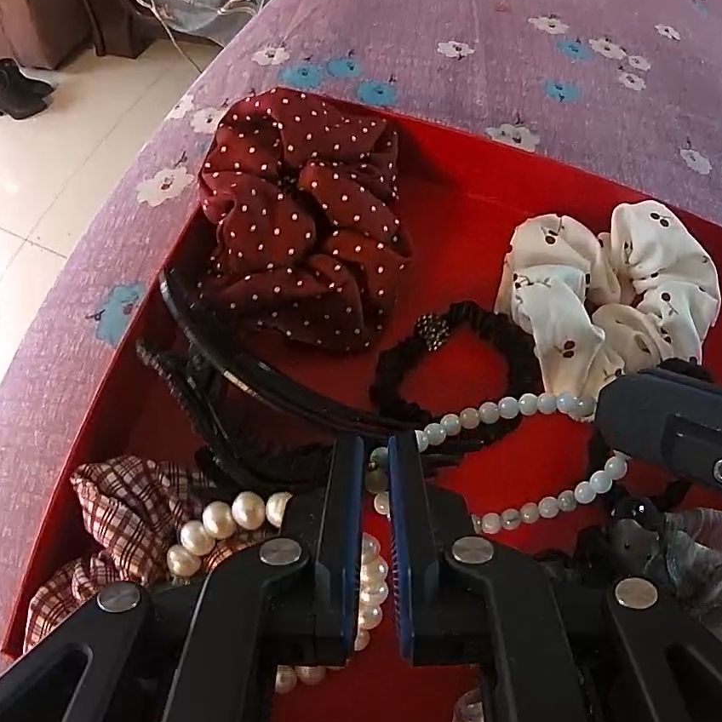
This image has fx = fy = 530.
Query: If I exchange the positions of the dotted maroon scrunchie near (304, 219) and the plaid scrunchie near (124, 500), which way does the plaid scrunchie near (124, 500) travel in this photo, right or left? Return JSON.
Result: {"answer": "right"}
Query: If the dotted maroon scrunchie near (304, 219) were pulled directly toward the plaid scrunchie near (124, 500), would it move to the right or left in the image? Return JSON.
Result: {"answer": "left"}
Query: If a printer prints this photo starting from its top edge, which of the dotted maroon scrunchie near (304, 219) or the plaid scrunchie near (124, 500) gets printed first? Return JSON.
Result: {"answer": "the dotted maroon scrunchie"}
